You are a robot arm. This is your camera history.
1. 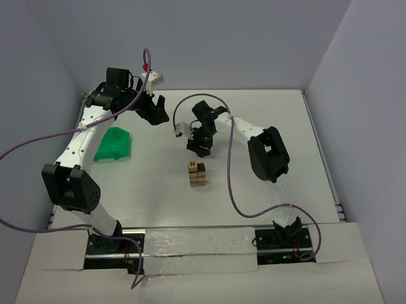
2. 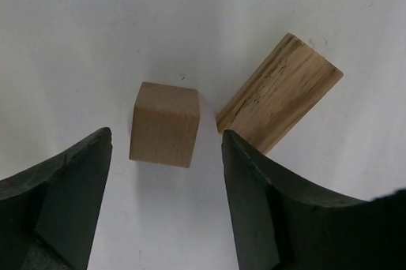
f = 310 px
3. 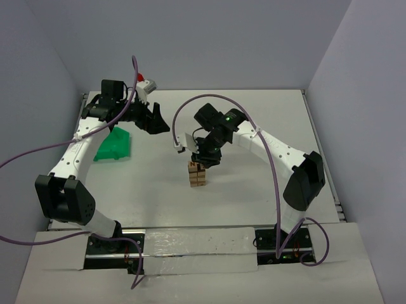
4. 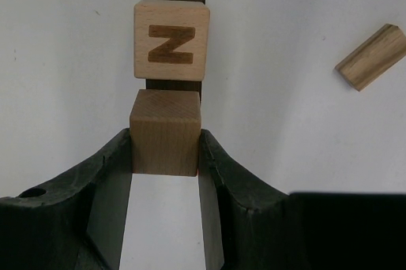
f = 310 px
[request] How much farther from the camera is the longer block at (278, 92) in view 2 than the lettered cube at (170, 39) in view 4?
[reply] 2.4 centimeters
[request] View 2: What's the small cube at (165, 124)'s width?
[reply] 2.9 centimeters
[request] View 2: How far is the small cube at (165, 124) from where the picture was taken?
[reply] 13.9 centimeters
